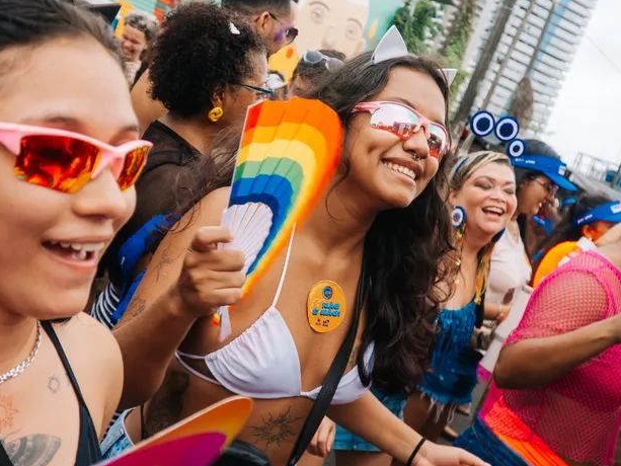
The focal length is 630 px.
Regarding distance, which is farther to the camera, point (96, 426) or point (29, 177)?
point (96, 426)

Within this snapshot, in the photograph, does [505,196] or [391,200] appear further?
[505,196]

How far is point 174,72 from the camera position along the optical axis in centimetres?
253

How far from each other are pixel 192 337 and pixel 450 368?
2.51 meters

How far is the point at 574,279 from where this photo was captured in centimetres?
238

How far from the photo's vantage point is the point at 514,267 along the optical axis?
4466 millimetres

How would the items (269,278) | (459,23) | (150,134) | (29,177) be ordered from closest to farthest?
(29,177)
(269,278)
(150,134)
(459,23)

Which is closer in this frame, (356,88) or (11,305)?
(11,305)

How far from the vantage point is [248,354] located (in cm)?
175

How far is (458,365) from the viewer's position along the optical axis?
3.97m

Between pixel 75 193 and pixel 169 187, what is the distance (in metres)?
1.29

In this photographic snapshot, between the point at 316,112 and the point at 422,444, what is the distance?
49.3 inches

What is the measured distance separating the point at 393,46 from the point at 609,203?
4.01 m

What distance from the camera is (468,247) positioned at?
3960 millimetres

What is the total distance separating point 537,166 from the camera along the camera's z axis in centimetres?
501

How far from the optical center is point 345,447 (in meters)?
2.89

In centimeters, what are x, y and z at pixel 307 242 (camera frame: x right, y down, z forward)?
(-1, 3, 198)

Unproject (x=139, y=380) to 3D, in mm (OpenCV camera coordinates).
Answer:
(-414, 359, 1569)

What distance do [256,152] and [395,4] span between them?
1923 cm

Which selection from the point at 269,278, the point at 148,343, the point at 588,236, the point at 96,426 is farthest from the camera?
the point at 588,236

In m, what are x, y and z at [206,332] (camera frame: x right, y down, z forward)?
(-0.29, 0.28, 1.79)

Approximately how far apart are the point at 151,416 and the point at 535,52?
29.1 metres

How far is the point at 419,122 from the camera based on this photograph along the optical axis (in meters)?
1.90
